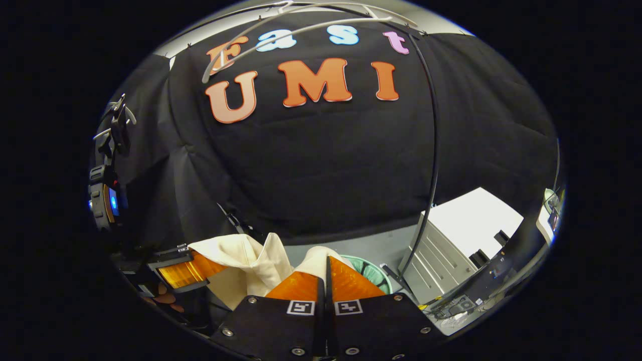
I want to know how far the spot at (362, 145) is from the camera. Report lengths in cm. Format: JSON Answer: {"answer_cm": 88.0}
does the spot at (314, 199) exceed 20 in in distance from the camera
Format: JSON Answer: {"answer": true}
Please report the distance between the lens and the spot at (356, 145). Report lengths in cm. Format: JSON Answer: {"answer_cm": 87.6}
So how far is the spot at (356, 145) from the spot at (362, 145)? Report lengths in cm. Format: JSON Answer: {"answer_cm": 3.7}
